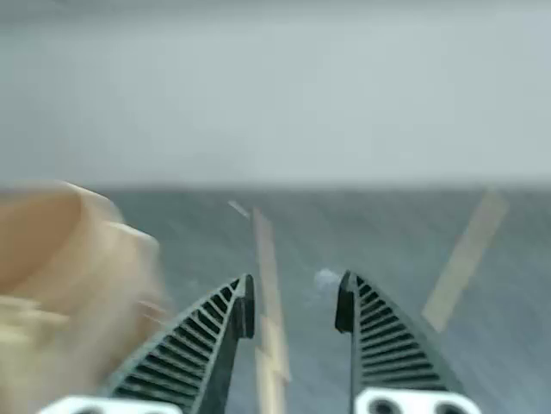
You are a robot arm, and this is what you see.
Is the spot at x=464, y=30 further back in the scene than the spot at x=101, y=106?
No
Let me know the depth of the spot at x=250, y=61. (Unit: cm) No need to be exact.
38
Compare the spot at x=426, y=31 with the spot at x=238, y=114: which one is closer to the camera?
spot at x=426, y=31
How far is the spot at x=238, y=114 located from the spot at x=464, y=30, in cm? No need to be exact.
23
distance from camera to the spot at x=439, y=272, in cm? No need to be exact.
35
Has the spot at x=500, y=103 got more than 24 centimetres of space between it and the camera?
Yes
